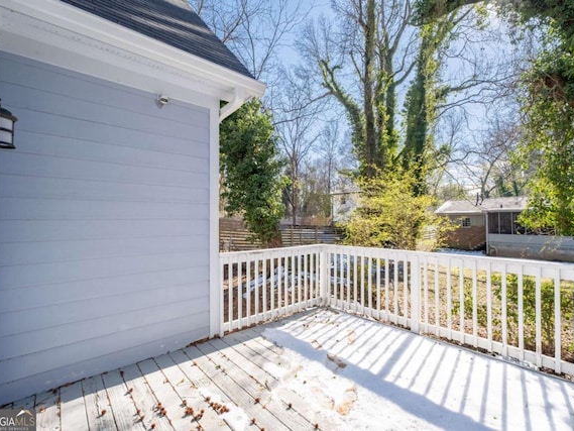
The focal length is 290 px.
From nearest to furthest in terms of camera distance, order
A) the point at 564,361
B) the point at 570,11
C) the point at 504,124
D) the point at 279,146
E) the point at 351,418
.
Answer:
1. the point at 351,418
2. the point at 564,361
3. the point at 570,11
4. the point at 504,124
5. the point at 279,146

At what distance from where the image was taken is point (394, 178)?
698 cm

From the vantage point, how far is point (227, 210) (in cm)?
823

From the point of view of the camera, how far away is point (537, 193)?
4.70 m

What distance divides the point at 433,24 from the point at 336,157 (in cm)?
1546

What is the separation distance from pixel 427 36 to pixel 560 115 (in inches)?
225

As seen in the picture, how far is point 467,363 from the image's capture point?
9.29 feet

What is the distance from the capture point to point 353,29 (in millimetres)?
9232

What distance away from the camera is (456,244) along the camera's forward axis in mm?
19563

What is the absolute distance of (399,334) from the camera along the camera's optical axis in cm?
355

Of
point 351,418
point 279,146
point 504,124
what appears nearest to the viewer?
point 351,418

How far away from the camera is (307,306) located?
464 centimetres

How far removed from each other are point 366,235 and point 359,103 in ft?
20.3

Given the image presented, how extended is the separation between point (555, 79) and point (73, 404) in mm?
6442

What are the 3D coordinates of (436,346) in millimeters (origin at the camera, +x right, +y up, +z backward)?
(1684, -1474, -3219)

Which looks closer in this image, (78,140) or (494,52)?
(78,140)

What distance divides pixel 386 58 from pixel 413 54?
47.8 inches

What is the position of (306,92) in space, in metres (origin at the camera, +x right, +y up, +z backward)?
(0.87, 5.47, -12.86)

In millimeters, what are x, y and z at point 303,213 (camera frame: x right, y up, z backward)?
(1489, 190, -26063)

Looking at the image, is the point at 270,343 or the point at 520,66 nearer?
the point at 270,343

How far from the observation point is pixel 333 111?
42.3ft

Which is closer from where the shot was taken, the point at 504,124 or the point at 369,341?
the point at 369,341

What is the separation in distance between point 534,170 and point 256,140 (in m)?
5.88
